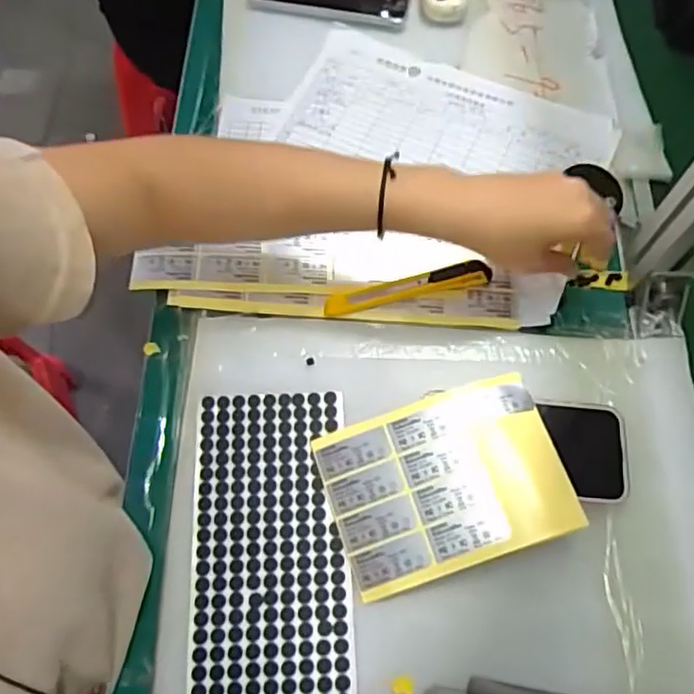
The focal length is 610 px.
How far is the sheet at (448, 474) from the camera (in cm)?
42.7
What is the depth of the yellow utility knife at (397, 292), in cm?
50.7
